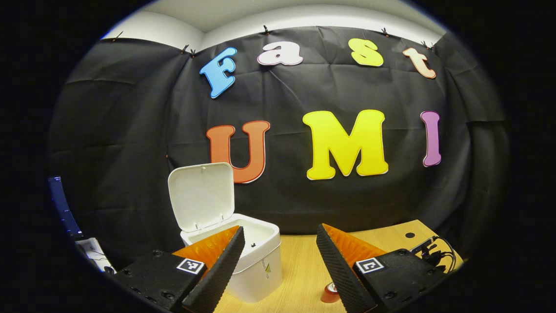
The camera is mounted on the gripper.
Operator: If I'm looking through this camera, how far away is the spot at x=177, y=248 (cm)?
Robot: 62.2
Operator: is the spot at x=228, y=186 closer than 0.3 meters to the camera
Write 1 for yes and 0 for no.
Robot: 0
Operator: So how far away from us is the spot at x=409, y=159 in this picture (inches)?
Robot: 19.3
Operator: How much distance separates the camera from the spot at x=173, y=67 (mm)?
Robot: 663
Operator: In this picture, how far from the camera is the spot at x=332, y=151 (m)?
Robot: 0.568
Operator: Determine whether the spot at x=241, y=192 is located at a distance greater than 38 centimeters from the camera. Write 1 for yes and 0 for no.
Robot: 1
